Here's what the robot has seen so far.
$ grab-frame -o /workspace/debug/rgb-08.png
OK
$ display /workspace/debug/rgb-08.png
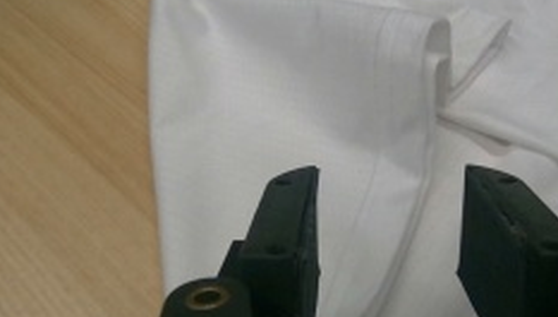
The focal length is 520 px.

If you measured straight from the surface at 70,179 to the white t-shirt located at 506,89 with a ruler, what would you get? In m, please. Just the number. 0.157
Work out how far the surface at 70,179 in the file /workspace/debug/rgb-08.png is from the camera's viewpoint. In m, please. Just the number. 0.188
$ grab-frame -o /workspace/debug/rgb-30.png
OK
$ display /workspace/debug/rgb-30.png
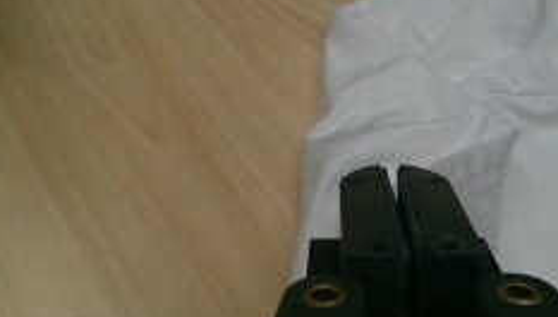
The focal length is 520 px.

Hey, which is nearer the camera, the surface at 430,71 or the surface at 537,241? surface at 537,241
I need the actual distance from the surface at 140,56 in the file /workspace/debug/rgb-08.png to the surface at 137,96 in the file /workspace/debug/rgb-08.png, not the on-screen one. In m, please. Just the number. 0.021
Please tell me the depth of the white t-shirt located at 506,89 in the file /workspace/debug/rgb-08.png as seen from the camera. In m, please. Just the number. 0.183
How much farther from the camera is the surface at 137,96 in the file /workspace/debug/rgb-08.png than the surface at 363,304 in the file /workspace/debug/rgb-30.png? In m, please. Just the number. 0.138
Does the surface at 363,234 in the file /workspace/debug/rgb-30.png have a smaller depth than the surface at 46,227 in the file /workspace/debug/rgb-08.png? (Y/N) Y
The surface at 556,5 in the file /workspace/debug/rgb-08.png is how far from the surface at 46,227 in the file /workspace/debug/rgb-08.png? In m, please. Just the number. 0.208
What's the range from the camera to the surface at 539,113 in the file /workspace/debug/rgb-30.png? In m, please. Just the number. 0.203
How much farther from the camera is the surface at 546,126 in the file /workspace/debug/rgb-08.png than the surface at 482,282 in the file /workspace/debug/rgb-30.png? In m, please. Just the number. 0.102
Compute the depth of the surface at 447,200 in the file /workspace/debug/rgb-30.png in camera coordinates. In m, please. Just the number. 0.089
